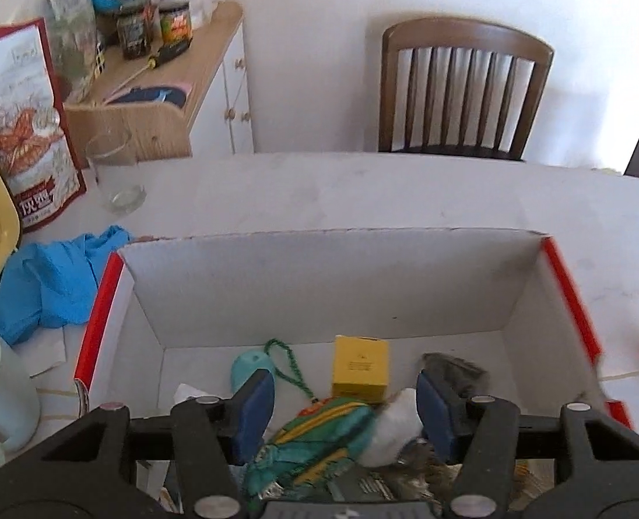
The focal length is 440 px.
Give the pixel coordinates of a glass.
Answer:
(116, 172)

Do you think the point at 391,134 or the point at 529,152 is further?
the point at 529,152

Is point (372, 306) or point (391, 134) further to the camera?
point (391, 134)

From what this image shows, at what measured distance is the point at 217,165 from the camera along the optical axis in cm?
49.5

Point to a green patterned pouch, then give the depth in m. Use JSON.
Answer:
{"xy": [315, 439], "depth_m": 0.204}

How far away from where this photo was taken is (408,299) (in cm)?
29.5

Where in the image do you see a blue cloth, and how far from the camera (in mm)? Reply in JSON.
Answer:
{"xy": [53, 283], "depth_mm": 322}

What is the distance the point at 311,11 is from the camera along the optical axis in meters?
0.94

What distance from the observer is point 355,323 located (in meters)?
0.31

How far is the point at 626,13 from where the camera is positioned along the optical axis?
86.7cm

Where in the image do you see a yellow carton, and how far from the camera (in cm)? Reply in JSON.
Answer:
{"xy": [360, 366], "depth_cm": 23.4}

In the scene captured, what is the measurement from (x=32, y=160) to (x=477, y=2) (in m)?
1.02

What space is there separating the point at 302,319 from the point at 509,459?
0.24 m

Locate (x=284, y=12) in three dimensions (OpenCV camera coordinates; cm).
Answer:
(-9.1, -59.7, 93.5)

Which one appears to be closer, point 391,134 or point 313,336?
point 313,336

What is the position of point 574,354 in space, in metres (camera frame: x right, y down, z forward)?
(0.146, 0.054, 0.216)

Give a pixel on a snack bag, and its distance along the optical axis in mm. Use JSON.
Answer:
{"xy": [1, 114], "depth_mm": 336}

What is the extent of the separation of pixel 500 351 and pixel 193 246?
239 millimetres

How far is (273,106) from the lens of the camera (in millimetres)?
1119

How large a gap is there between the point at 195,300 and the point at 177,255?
0.04 meters

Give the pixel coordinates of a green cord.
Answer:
(296,373)

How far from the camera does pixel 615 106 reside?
1099 mm

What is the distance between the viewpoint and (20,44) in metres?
0.31
